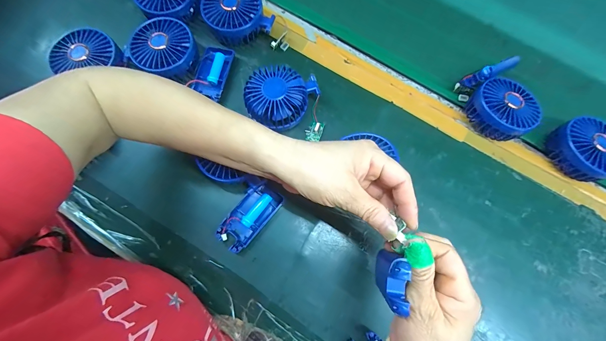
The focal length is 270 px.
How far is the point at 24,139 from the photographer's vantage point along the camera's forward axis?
188 millimetres

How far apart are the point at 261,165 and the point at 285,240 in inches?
5.94

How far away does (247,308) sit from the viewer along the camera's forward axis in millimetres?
331

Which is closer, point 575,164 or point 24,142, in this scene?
point 24,142

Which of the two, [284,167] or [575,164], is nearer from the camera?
[284,167]

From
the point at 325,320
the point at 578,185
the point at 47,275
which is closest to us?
the point at 47,275

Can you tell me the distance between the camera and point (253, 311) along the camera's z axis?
0.329 m

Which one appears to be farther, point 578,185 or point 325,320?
point 578,185

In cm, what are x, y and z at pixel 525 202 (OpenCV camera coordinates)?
(30.1, 4.4, 36.3)

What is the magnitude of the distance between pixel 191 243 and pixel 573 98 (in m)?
0.624

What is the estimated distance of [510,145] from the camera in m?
0.383

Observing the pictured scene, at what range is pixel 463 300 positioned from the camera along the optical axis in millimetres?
209

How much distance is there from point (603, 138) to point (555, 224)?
125mm

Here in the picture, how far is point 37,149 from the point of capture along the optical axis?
19.3cm

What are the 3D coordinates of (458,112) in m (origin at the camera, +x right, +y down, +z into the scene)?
(0.230, -0.087, 0.399)

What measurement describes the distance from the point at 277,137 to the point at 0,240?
0.194 m

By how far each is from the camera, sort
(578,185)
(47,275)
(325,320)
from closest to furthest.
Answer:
(47,275)
(325,320)
(578,185)

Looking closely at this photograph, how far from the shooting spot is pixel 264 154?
0.742 ft

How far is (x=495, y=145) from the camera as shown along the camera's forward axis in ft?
1.249

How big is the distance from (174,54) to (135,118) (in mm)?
165

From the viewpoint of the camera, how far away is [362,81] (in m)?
0.403

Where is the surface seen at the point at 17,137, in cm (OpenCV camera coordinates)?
(-19.6, -2.3, 18.5)

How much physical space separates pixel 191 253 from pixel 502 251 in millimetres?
405
